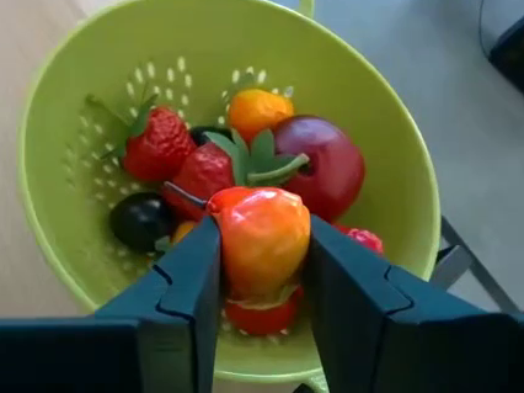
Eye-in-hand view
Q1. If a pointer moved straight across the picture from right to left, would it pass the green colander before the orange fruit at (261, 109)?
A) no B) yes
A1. A

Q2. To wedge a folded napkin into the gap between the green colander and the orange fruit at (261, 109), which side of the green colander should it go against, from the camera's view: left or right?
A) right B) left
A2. A

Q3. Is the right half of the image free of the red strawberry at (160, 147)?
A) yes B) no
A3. A

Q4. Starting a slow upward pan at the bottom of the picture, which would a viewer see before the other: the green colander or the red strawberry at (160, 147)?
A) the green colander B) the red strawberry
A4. B

